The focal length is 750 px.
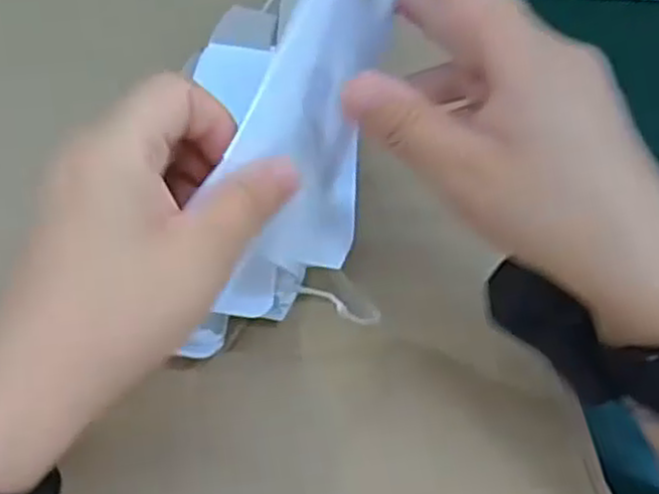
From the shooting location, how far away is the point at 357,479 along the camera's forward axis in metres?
0.329

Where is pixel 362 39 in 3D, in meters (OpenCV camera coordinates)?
(0.011, -0.080, 0.290)

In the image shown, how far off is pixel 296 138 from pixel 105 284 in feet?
0.317

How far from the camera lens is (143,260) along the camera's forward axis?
204 millimetres

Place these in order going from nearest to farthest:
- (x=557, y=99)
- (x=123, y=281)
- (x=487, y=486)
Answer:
(x=123, y=281) < (x=557, y=99) < (x=487, y=486)

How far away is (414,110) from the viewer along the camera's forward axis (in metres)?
0.246

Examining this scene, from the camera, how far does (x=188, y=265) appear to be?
21.4 cm

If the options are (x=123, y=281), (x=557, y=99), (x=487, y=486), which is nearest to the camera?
(x=123, y=281)

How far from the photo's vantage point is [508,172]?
240mm

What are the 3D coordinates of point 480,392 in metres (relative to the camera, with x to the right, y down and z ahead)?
(0.063, 0.063, 0.348)

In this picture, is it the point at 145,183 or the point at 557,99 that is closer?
the point at 145,183

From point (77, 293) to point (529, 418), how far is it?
21.9 centimetres

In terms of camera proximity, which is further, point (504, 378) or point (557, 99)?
point (504, 378)

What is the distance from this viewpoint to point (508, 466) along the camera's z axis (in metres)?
0.335

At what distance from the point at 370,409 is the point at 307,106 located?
14.4cm

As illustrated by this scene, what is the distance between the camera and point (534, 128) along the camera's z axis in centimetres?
23.8

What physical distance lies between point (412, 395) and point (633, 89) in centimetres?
41.7

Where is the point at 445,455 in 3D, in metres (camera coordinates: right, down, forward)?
(0.046, 0.088, 0.336)

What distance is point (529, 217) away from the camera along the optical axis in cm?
24.2

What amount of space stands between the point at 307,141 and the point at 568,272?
9.7cm

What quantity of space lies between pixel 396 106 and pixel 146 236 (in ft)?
0.308

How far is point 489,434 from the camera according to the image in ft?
1.118
